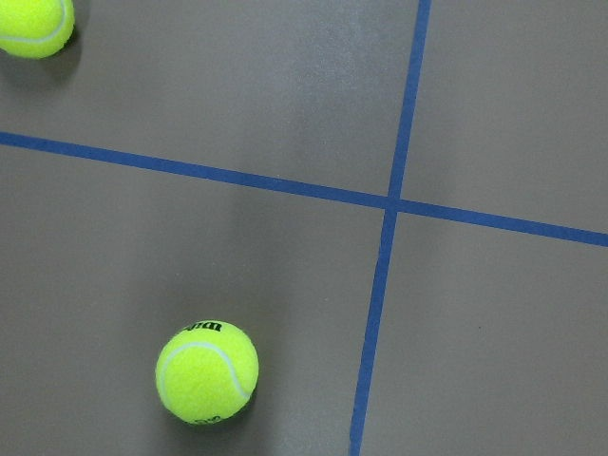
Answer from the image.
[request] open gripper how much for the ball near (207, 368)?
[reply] 6.6 cm
